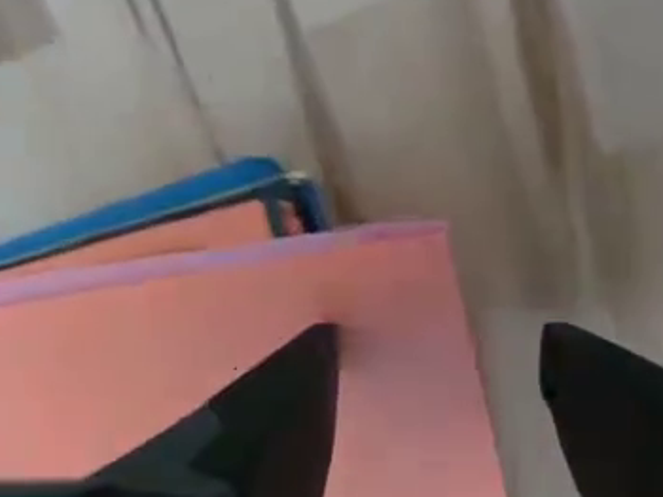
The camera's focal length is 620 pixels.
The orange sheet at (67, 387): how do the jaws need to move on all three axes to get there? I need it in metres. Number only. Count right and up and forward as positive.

[-0.075, -0.012, +0.011]

